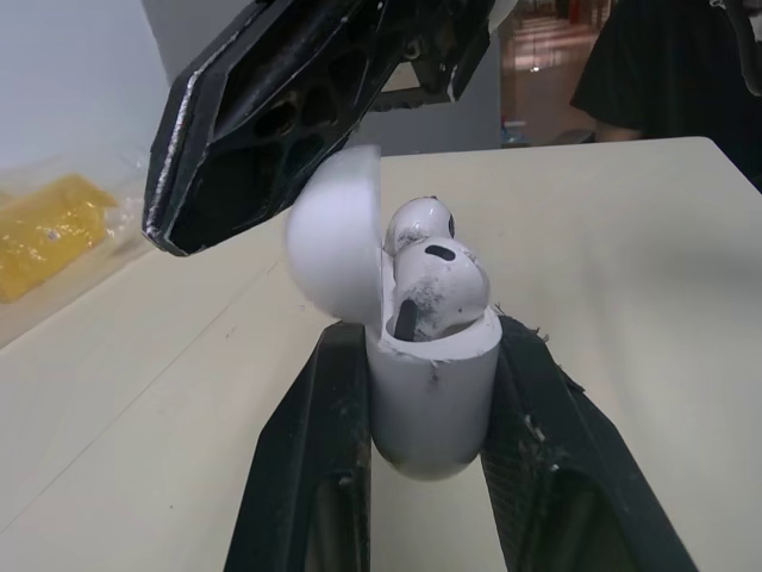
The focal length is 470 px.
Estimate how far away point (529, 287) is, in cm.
29.4
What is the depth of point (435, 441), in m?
0.07
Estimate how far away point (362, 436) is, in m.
0.06
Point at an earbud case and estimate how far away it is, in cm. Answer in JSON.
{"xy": [430, 386], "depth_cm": 6.5}
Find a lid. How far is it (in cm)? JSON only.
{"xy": [335, 219], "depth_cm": 6.8}
